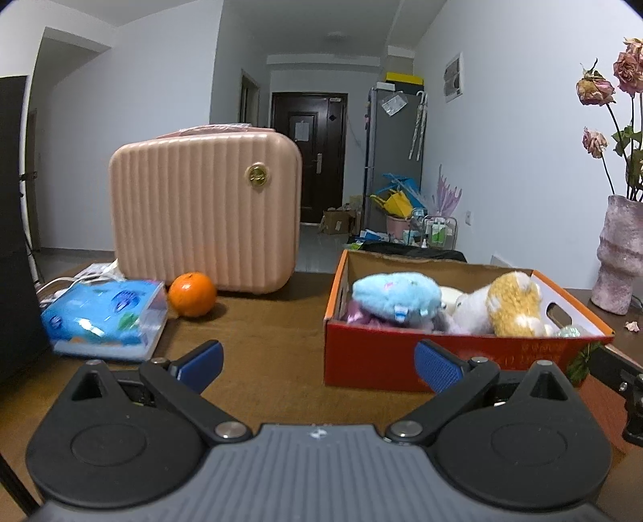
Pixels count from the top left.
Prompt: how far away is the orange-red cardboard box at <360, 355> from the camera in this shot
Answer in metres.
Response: That's 0.247 metres.

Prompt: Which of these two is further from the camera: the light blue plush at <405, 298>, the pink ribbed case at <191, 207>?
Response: The pink ribbed case lies farther out.

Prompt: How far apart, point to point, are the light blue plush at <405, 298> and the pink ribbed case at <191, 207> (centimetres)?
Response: Roughly 30.7 centimetres.

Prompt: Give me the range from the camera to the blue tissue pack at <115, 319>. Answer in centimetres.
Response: The blue tissue pack at <115, 319> sits about 25.0 centimetres away.

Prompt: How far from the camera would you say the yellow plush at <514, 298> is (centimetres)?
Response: I'd say 25.3 centimetres.

